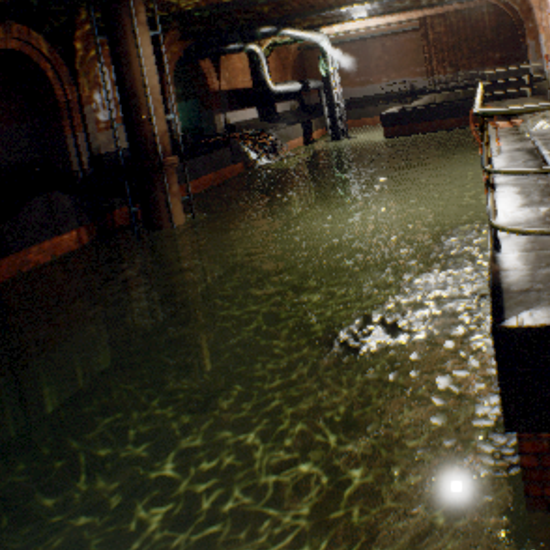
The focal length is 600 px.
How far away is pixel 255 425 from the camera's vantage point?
546 inches

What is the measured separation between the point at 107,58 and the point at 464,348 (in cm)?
1459

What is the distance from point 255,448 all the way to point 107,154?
10.3 meters

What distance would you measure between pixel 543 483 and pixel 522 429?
1.40ft

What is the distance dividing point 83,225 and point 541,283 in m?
12.8

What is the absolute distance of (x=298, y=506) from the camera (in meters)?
11.4

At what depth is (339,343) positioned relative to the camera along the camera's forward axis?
17205 mm

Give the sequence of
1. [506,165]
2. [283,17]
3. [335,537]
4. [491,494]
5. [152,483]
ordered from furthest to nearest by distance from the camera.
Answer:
[283,17], [152,483], [335,537], [491,494], [506,165]

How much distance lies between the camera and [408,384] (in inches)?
551

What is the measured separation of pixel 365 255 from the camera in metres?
24.7

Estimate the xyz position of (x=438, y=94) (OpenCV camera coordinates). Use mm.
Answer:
(8242, -9075, 28239)

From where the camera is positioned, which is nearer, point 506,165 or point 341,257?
point 506,165

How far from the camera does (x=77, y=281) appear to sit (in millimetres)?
15138

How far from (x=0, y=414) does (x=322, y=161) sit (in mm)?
24465

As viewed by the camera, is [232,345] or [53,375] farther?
[232,345]

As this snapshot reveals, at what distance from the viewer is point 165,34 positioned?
20.8 meters

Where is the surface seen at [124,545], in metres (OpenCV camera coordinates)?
(-2.37, 4.25, 11.48)

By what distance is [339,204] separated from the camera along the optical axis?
1294 inches

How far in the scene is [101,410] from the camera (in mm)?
14937

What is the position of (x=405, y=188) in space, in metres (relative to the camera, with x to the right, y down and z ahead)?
(6.39, -4.32, 28.49)

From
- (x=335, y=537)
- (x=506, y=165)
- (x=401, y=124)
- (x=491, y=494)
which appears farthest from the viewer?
(x=401, y=124)

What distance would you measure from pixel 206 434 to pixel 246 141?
15.2m

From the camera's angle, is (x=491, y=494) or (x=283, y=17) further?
(x=283, y=17)
